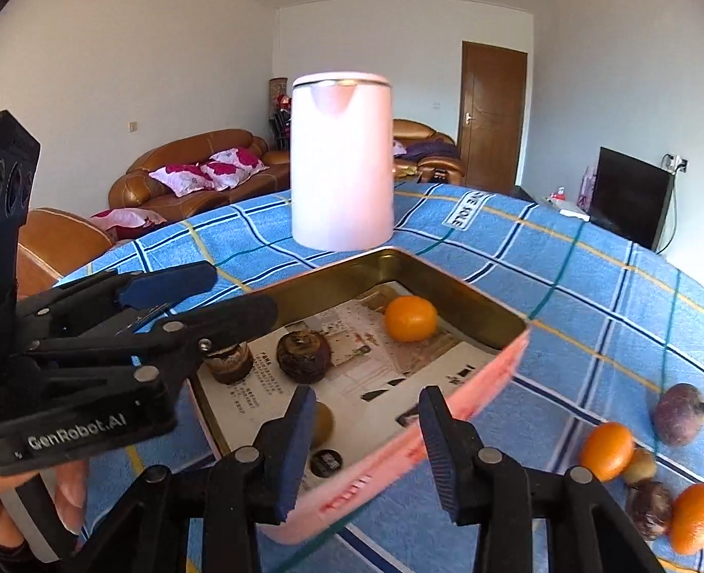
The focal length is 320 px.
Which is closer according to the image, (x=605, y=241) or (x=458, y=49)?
(x=605, y=241)

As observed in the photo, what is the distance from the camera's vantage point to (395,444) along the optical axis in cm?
12.1

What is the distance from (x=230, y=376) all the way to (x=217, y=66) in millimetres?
3982

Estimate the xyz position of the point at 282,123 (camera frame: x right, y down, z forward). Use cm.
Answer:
(-91.8, -214.1, 369.3)

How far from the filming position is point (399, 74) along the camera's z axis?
3.449 m

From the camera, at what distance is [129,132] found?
2.023 m

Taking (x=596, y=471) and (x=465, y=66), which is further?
(x=465, y=66)

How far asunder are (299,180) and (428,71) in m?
4.160

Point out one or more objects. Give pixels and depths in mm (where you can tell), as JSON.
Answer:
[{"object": "dark round fruit", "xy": [305, 357], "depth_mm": 201}, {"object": "purple fruit", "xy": [681, 414]}, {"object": "pink tin box", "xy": [465, 396], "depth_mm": 148}, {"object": "pink kettle", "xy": [341, 161], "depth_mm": 338}]

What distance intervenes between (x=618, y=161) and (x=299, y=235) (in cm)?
191.9

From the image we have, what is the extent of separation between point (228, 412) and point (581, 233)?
426 mm

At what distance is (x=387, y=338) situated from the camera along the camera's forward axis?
0.805ft

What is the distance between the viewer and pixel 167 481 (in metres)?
0.059

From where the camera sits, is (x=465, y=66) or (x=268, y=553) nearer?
(x=268, y=553)

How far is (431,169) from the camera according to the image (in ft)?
10.076

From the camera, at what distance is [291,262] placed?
35.4 centimetres

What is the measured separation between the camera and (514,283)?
0.315 meters

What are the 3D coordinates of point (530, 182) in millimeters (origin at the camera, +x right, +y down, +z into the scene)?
(2239, -1371, 3412)
